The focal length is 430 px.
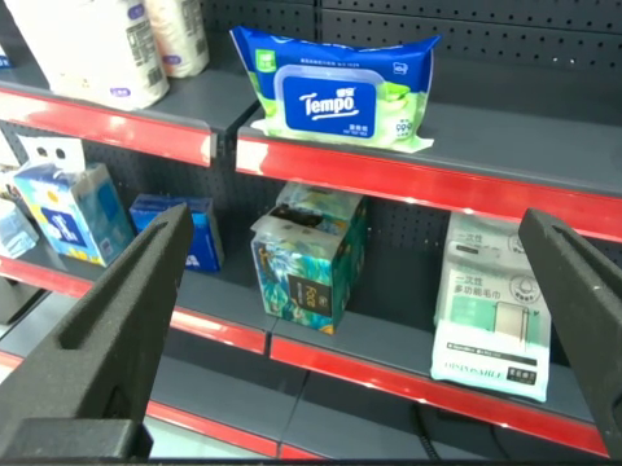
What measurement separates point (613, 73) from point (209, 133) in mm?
545

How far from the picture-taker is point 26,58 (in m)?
0.620

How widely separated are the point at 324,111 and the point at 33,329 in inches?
43.14

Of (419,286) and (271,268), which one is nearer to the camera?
(271,268)

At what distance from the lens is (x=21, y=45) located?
65.2 cm

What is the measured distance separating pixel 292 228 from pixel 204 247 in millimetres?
222

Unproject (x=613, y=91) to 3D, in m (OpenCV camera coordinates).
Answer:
(0.394, -0.185, 0.542)

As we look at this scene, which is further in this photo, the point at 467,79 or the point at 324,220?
the point at 324,220

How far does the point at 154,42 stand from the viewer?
50.1 centimetres

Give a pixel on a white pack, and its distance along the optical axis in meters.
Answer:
(493, 317), 0.663 meters

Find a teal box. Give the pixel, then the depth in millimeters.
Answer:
(307, 259), 622 millimeters

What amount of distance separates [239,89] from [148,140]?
13.1 centimetres

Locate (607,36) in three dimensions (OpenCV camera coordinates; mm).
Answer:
(389, -258, 548)

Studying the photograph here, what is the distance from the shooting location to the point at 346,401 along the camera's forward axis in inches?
38.75

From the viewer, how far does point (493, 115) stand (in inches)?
19.59

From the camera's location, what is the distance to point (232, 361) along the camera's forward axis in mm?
1059

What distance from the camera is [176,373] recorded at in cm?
103.5

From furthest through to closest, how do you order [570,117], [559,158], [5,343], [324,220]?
[5,343]
[324,220]
[570,117]
[559,158]

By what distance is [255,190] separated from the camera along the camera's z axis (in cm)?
90.1
